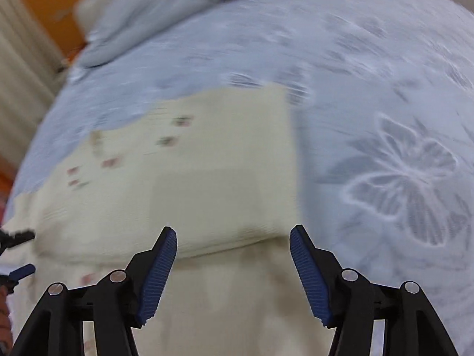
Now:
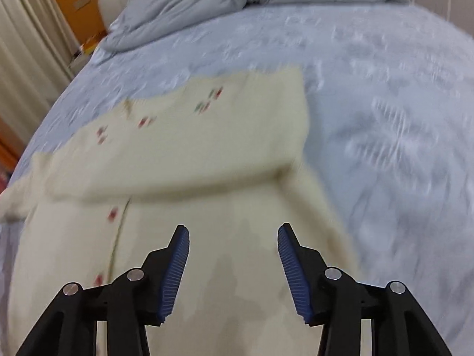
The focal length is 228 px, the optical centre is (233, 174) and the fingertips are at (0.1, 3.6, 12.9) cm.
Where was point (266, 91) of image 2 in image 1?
[241, 115]
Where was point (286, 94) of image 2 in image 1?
[265, 119]
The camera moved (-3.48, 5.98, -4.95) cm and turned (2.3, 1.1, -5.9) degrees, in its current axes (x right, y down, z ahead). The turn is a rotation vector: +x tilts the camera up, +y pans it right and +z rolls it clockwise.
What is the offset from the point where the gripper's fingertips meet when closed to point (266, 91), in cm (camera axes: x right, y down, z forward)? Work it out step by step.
Match in image 1: (241, 115)
Lens distortion: too large to triangulate
Depth by eye ≈ 31.0 cm
Right of the camera ≈ 4.8 cm
Down from the camera ≈ -12.0 cm
Offset = (right, down, depth) − fingertips = (4.8, -12.0, 31.0) − (0.1, 3.6, 12.9) = (4.7, -15.6, 18.1) cm
Between the fingers? no
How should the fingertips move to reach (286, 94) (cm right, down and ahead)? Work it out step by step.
Match in image 1: (265, 119)
Lens distortion: too large to triangulate
Depth by eye ≈ 28.8 cm
Right of the camera ≈ 7.2 cm
Down from the camera ≈ -10.8 cm
Offset = (right, down, depth) − fingertips = (7.2, -10.8, 28.8) − (0.1, 3.6, 12.9) = (7.1, -14.4, 15.9) cm
Between the fingers? no
